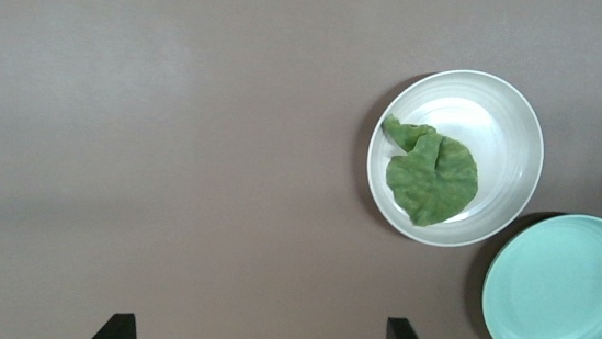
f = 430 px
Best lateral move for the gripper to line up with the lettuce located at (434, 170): right.
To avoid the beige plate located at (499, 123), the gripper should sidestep left.
